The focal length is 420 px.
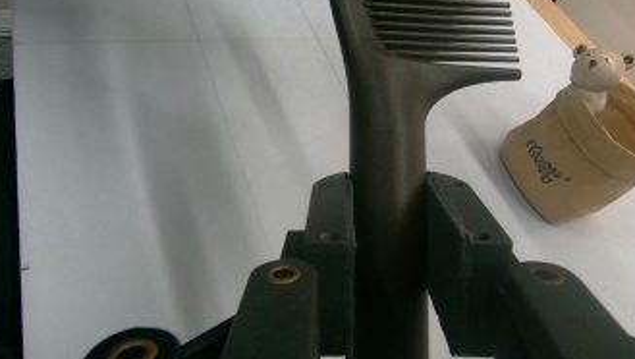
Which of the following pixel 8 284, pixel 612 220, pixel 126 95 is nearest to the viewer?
pixel 8 284

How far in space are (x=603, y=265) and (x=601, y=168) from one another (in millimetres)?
80

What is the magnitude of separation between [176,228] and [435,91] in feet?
0.558

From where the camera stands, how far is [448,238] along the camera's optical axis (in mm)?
76

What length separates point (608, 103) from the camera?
273mm

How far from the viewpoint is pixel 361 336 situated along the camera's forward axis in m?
0.084

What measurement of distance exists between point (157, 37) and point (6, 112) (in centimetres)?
10.0

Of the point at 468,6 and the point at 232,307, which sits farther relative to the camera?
the point at 232,307

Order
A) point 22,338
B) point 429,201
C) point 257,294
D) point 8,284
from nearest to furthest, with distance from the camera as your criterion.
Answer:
point 257,294 < point 429,201 < point 22,338 < point 8,284

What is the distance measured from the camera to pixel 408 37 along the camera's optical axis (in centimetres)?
9.0

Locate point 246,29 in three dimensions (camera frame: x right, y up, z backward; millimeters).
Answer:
(-54, 114, -326)

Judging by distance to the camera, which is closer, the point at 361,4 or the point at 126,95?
the point at 361,4

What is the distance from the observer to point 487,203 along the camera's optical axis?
28.2 cm

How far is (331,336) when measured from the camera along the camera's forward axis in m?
0.072

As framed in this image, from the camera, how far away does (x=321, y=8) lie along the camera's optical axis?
367 mm

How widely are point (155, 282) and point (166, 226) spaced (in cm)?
3.0

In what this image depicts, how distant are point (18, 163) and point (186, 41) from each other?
0.437ft

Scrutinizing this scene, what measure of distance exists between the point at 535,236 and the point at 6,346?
0.996ft

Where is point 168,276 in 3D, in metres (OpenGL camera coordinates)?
(-0.071, -0.047, -0.206)

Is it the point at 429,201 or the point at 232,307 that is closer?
the point at 429,201

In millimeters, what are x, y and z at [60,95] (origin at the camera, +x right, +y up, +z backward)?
(-146, 48, -251)

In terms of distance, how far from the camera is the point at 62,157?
0.229 metres

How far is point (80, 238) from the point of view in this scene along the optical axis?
0.207 m
